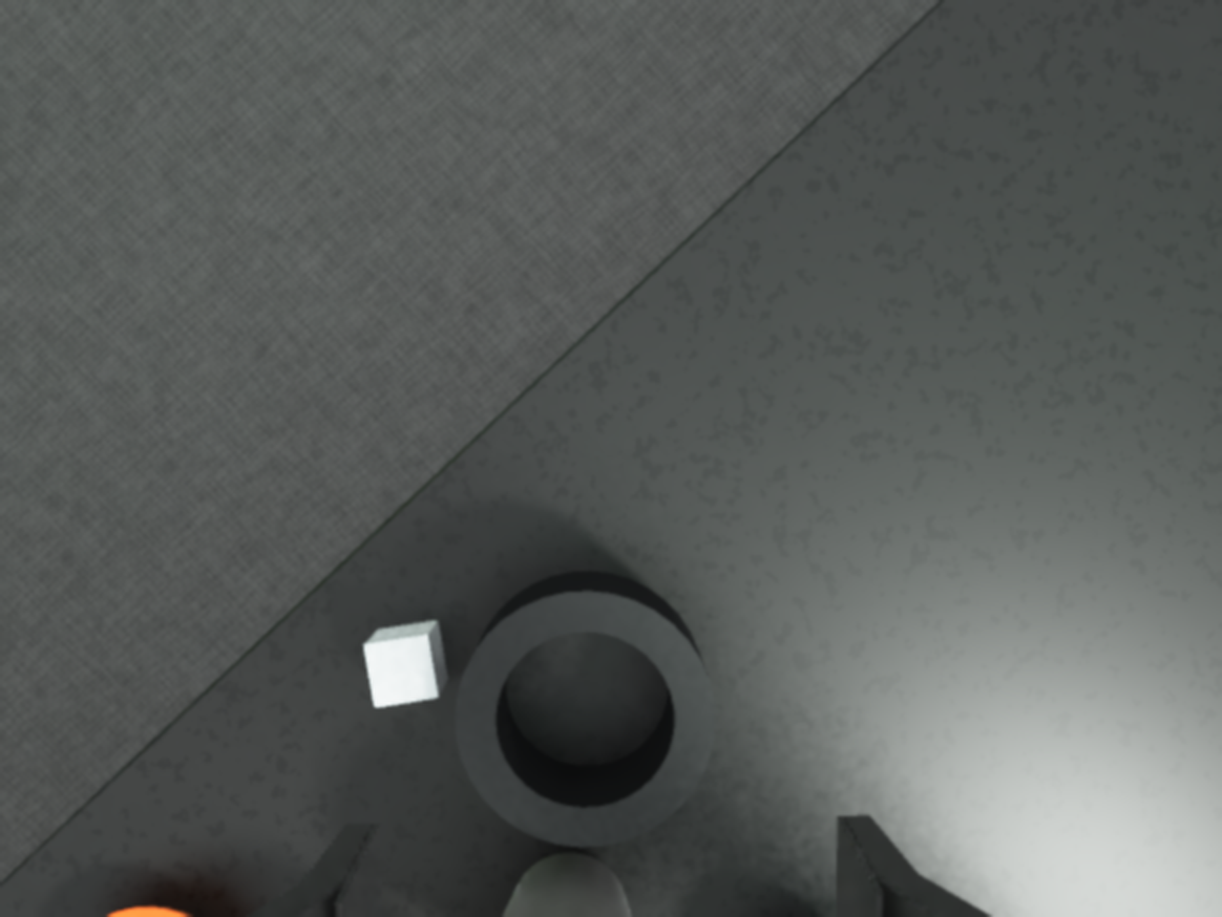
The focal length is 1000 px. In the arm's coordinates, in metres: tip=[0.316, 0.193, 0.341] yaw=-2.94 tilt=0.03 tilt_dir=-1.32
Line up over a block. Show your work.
Block: at (405, 663)
Going straight down, the gripper lands at: (605, 549)
Offset right in the image ≈ -0.090 m
Offset up in the image ≈ -0.044 m
Image right, in the arm's axes = (cos(yaw), sin(yaw)) = (cos(-2.94), sin(-2.94)) = (-0.980, -0.200)
Image up, in the arm's axes = (-sin(yaw), cos(yaw)) = (0.200, -0.980)
Move = offset right * image right + offset up * image up = -0.090 * (-0.980, -0.200) + (-0.044) * (0.200, -0.980) = (0.079, 0.061) m
New position = tip + move = (0.316, 0.193) + (0.079, 0.061) = (0.395, 0.254) m
Length of the move = sqrt(0.079^2 + 0.061^2) = 0.100 m
Lined up to begin with (within 0.02 m)? 0.100 >= 0.02, so no
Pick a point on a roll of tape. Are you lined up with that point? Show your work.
Roll of tape: at (579, 789)
Going straight down, the gripper lands at: (605, 549)
Offset right in the image ≈ -0.014 m
Offset up in the image ≈ -0.102 m
Image right, in the arm's axes = (cos(yaw), sin(yaw)) = (cos(-2.94), sin(-2.94)) = (-0.980, -0.200)
Image up, in the arm's axes = (-sin(yaw), cos(yaw)) = (0.200, -0.980)
Move = offset right * image right + offset up * image up = -0.014 * (-0.980, -0.200) + (-0.102) * (0.200, -0.980) = (-0.007, 0.103) m
New position = tip + move = (0.316, 0.193) + (-0.007, 0.103) = (0.309, 0.296) m
Length of the move = sqrt((-0.007)^2 + 0.103^2) = 0.103 m
Lined up (within 0.02 m)? 0.103 >= 0.02, so no
